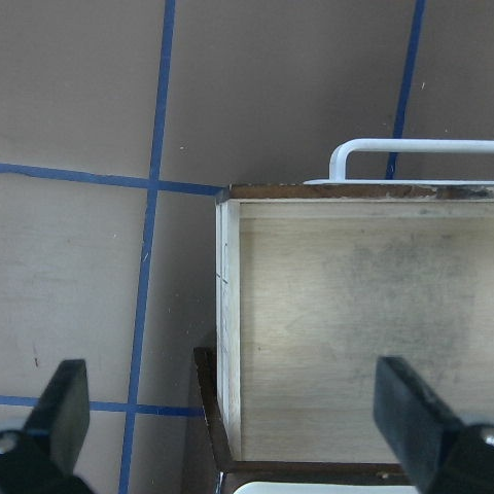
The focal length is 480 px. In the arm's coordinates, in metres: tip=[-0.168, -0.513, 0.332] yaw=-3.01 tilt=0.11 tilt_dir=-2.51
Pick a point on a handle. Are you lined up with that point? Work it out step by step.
Handle: pixel (358, 144)
Where the gripper would land: (185, 233)
Error right in the image ≈ 0.118 m
Error up in the image ≈ 0.079 m
Image right, in the arm's axes = (cos(yaw), sin(yaw)) = (cos(-3.01), sin(-3.01)) = (-0.991, -0.131)
Image up, in the arm's axes = (-sin(yaw), cos(yaw)) = (0.131, -0.991)
Move = error right · image right + error up · image up = 0.118 · (-0.991, -0.131) + 0.079 · (0.131, -0.991) = (-0.107, -0.094) m
New position = tip + move = (-0.168, -0.513) + (-0.107, -0.094) = (-0.275, -0.607) m
Length of the move = √((-0.107)² + (-0.094)²) = 0.142 m
Lined up (within 0.02 m)? 0.142 ≥ 0.02, so no
